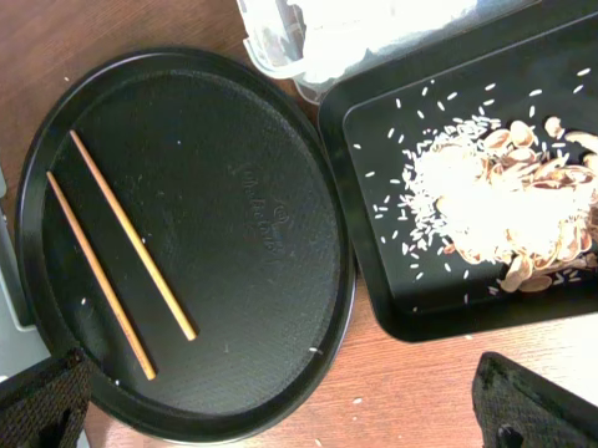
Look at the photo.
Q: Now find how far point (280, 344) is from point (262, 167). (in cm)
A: Point (280, 344) lies at a distance from point (262, 167) of about 15.5 centimetres.
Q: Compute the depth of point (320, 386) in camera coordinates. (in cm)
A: From the viewpoint of this photo, point (320, 386) is 34.8 centimetres away.
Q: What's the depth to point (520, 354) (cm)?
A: Seen from the camera, point (520, 354) lies at a depth of 29.8 centimetres.
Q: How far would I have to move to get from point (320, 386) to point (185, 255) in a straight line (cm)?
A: Point (320, 386) and point (185, 255) sit about 17.0 centimetres from each other.
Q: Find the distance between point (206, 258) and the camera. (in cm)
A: The distance from the camera to point (206, 258) comes out to 37.0 centimetres.
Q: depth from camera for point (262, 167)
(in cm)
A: The range from the camera to point (262, 167) is 34.5 centimetres.
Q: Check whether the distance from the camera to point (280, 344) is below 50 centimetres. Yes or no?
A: Yes
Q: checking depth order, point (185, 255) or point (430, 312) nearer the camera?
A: Comparing point (185, 255) with point (430, 312), the nearer to the camera is point (430, 312).
